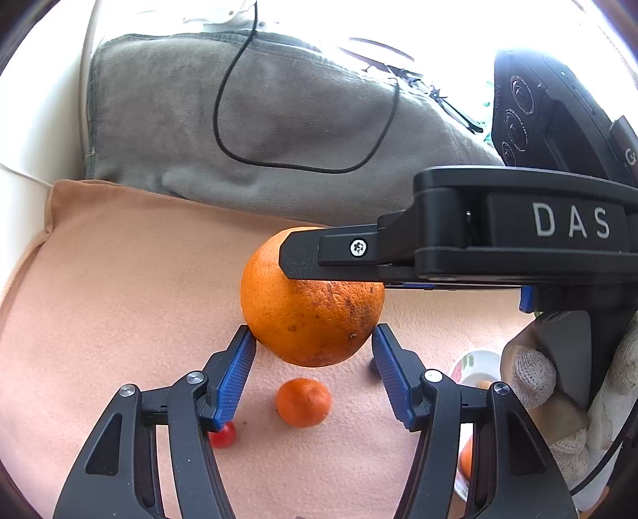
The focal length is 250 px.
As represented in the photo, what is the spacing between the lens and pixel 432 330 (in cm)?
25.3

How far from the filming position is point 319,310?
0.097 metres

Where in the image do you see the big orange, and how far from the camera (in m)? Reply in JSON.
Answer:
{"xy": [311, 315], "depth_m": 0.097}

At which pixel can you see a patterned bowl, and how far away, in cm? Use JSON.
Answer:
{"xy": [479, 361], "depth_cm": 21.0}

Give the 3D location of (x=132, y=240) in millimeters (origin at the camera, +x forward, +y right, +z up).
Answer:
(198, -184, 25)

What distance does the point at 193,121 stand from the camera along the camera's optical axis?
0.188 meters

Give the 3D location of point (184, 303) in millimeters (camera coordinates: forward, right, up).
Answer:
(183, -109, -32)

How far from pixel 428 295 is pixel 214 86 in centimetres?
33.4

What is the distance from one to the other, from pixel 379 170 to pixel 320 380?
205mm

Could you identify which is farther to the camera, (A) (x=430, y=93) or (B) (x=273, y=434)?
(A) (x=430, y=93)

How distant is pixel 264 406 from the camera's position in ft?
0.503

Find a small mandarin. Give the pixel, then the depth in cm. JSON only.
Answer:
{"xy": [304, 402], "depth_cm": 13.7}

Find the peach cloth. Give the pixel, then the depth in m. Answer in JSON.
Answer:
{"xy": [120, 279], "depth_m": 0.169}

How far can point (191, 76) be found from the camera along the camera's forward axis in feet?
0.511

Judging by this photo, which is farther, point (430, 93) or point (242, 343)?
point (430, 93)

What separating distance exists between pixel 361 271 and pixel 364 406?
0.507 feet

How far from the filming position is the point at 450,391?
64 mm

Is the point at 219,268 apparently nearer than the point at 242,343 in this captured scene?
No

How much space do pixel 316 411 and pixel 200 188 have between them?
23.9cm

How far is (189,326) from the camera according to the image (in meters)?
0.172

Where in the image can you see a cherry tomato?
(223, 434)

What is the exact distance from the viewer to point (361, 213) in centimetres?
26.1
